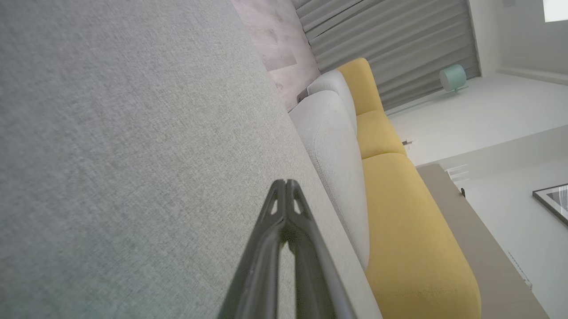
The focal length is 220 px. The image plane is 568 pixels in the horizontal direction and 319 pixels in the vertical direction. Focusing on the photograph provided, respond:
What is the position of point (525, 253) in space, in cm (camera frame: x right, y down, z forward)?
(128.9, 45.2, 108.3)

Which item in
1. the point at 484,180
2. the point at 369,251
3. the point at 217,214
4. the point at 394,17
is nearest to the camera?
the point at 217,214

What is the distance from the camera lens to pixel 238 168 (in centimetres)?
19.7

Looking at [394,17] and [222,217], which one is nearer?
[222,217]

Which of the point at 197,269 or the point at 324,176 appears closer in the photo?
the point at 197,269

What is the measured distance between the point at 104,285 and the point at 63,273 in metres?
0.017

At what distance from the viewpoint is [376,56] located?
122.07 inches

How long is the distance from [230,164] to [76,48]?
0.390 ft

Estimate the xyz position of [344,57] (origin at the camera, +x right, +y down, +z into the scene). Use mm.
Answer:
(900, -1656, 3197)

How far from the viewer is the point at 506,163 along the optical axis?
1615 mm

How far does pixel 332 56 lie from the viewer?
126.84 inches

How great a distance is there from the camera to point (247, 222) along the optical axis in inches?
7.37

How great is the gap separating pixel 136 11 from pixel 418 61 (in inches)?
148.20

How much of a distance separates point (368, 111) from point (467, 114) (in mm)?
976

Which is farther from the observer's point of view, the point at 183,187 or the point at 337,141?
the point at 337,141

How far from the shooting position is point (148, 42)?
0.156 metres

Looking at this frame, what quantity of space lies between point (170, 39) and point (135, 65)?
0.053 m

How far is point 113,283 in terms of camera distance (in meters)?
0.099

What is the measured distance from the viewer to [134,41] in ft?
0.476

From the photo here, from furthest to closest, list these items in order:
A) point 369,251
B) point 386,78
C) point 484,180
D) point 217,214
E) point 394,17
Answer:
point 386,78, point 394,17, point 484,180, point 369,251, point 217,214

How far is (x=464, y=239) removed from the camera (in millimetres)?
1102

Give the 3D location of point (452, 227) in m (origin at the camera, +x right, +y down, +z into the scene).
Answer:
(0.946, 0.331, 1.187)

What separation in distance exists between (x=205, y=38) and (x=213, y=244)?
0.204m
